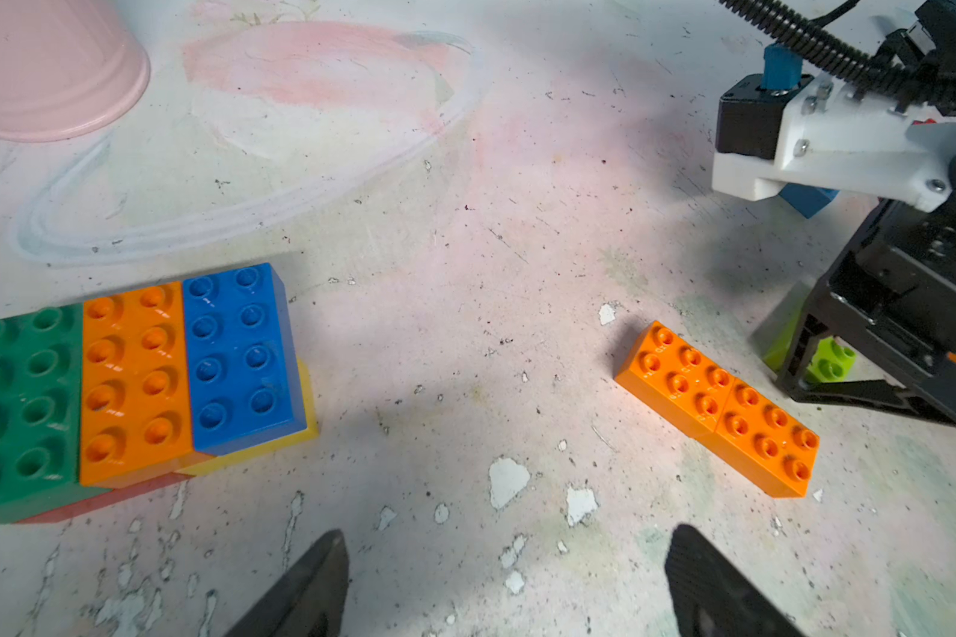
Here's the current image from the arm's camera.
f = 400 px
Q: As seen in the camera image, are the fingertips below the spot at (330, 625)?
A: No.
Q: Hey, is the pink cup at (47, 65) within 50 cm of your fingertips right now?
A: Yes.
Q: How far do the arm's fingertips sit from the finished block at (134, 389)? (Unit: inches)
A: 5.6
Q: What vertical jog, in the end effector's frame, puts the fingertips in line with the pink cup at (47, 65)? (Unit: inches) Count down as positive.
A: -3.8
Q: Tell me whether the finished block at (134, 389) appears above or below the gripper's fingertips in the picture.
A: Above.
